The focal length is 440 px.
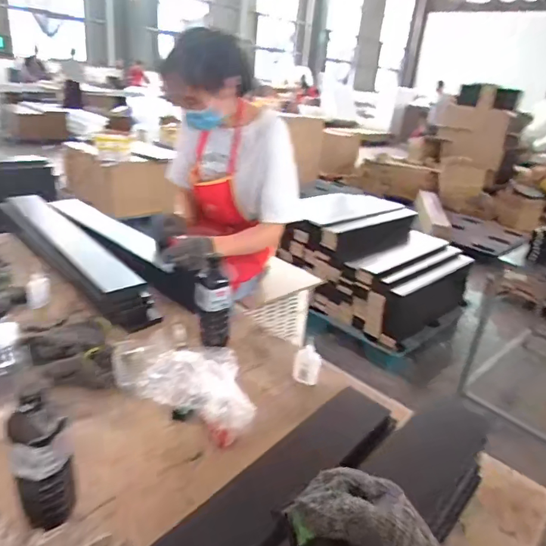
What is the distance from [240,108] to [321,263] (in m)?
1.09

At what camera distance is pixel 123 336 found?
962 mm

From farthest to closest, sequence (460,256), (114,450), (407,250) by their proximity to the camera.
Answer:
(407,250) > (460,256) > (114,450)

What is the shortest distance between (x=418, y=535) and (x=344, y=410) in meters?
0.44

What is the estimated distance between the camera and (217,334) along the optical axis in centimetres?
91.5

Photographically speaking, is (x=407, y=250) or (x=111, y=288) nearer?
(x=111, y=288)

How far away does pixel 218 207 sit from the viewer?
4.354ft

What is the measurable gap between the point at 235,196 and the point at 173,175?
293 millimetres

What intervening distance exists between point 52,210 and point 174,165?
39.6 cm

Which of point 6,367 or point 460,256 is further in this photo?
point 460,256

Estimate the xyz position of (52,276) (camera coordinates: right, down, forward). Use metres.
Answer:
(-0.525, 0.009, 1.043)

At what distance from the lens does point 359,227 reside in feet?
9.39

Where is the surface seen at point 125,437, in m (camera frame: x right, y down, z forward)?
(-0.235, 0.261, 0.698)

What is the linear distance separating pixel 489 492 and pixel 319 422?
10.55 inches

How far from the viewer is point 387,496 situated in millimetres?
339

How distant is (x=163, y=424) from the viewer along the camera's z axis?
2.368 feet

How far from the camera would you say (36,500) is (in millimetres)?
511

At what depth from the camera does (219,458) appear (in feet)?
2.17

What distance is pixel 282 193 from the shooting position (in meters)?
1.30

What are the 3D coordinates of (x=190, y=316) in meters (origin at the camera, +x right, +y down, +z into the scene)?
(-0.186, 0.099, 0.987)

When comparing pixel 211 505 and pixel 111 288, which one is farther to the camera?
pixel 111 288

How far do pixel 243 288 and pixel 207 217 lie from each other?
24.6 cm

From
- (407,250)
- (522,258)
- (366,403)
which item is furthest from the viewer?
(407,250)
